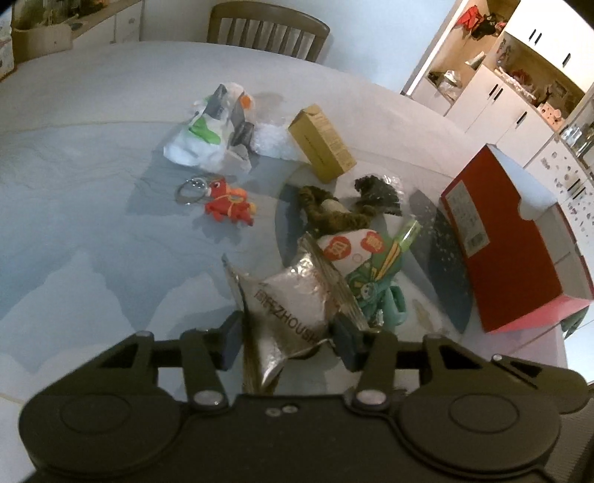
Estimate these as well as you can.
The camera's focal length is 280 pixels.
(1) Give me the depth of the surface at 410,105. (in mm) Tell me briefly.
Solution: Around 501 millimeters.
(2) camera to the surface at 212,461 distance pls
(in mm) Tell me briefly.
Solution: About 40 millimeters.
(3) Which has the lower depth value, the surface at 417,183 or the surface at 234,88? Tell me briefly.
Solution: The closer one is the surface at 234,88.
(4) What distance is the surface at 179,92 from the camera at? (in mm) Tell me briefly.
Solution: Its depth is about 291 millimeters.
